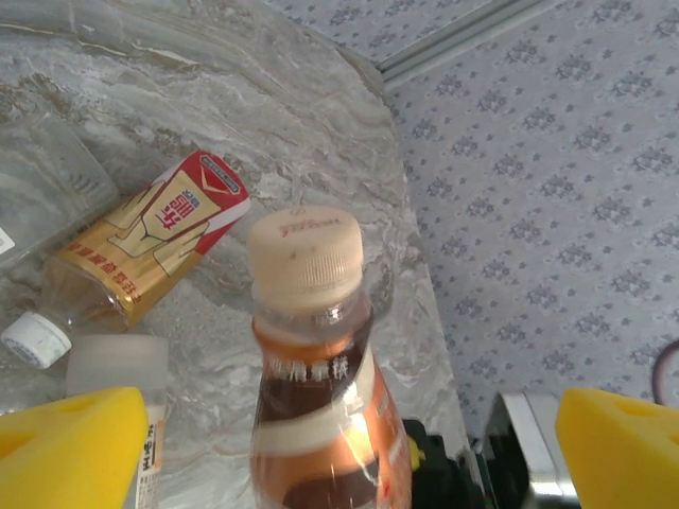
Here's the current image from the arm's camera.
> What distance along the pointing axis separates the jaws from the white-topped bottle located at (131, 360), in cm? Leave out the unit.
13
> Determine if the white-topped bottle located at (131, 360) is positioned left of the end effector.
Yep.
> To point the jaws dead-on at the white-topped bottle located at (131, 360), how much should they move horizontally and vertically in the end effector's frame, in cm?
left: 13, down: 9
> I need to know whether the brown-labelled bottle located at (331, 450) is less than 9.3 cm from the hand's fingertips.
Yep.
